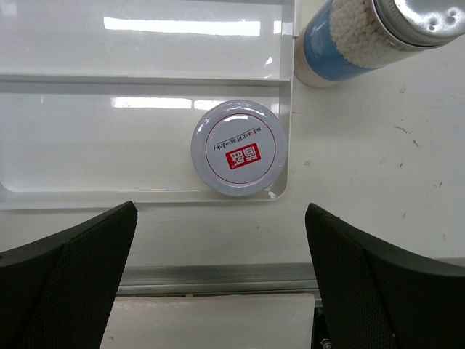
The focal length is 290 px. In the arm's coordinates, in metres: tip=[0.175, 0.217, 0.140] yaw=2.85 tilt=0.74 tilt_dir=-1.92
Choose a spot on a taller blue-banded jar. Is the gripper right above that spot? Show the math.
Taller blue-banded jar: pixel (352, 38)
Where the gripper would land: (220, 196)
Offset right in the picture ≈ 0.076 m
Offset up in the picture ≈ 0.095 m
Picture right, in the arm's axes = (cos(yaw), sin(yaw)) = (cos(2.85), sin(2.85)) = (-0.958, 0.287)
Picture up, in the arm's axes = (-sin(yaw), cos(yaw)) = (-0.287, -0.958)
Move = offset right × picture right + offset up × picture up = 0.076 × (-0.958, 0.287) + 0.095 × (-0.287, -0.958) = (-0.100, -0.069) m
New position = tip + move = (0.175, 0.217) + (-0.100, -0.069) = (0.075, 0.148) m
Length of the move = √((-0.100)² + (-0.069)²) = 0.121 m
Lined up (within 0.02 m)? 0.121 ≥ 0.02, so no
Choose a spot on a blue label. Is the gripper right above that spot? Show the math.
Blue label: pixel (325, 59)
Where the gripper would land: (220, 196)
Offset right in the picture ≈ 0.077 m
Offset up in the picture ≈ 0.093 m
Picture right, in the arm's axes = (cos(yaw), sin(yaw)) = (cos(2.85), sin(2.85)) = (-0.958, 0.287)
Picture up, in the arm's axes = (-sin(yaw), cos(yaw)) = (-0.287, -0.958)
Move = offset right × picture right + offset up × picture up = 0.077 × (-0.958, 0.287) + 0.093 × (-0.287, -0.958) = (-0.100, -0.067) m
New position = tip + move = (0.175, 0.217) + (-0.100, -0.067) = (0.075, 0.150) m
Length of the move = √((-0.100)² + (-0.067)²) = 0.120 m
Lined up (within 0.02 m)? 0.120 ≥ 0.02, so no
